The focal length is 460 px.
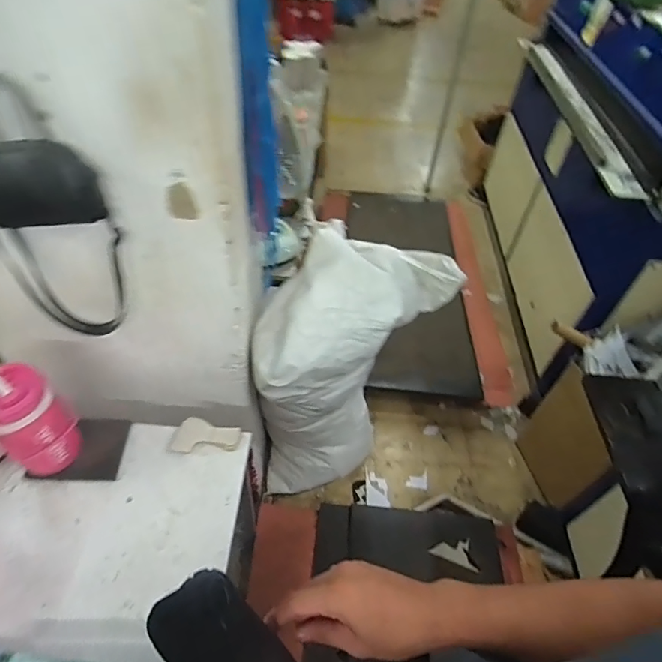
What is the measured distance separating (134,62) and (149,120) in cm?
8.1

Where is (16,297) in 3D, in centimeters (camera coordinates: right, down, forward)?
(-65.8, -7.0, 94.2)

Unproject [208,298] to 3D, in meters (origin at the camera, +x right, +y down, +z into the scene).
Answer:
(-0.269, -0.069, 1.001)

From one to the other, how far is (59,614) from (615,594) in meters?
0.972

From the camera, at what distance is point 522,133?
2.555 metres

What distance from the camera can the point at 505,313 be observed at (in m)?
2.482

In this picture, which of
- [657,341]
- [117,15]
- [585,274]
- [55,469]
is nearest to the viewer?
[117,15]

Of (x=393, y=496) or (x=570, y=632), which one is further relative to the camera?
(x=393, y=496)

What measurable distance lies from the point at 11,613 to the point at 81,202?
79.9 centimetres

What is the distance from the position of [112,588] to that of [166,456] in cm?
28.7

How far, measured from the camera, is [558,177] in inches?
82.97

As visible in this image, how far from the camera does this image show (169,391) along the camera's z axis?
3.944 feet

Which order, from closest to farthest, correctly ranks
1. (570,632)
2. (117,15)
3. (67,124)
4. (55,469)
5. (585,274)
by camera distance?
(570,632) → (117,15) → (67,124) → (55,469) → (585,274)

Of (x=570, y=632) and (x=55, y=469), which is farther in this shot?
(x=55, y=469)

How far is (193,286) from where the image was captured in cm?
98.2

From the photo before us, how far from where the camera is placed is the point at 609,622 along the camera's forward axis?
1.234ft

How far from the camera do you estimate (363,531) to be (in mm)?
1586

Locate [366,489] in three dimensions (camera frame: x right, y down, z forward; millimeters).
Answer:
(139, 628, 1812)

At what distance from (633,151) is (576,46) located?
0.828 m

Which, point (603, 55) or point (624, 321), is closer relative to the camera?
point (624, 321)

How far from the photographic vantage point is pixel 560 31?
90.64 inches

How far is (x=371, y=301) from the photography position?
42.90 inches

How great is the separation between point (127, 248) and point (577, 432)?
1.496 meters
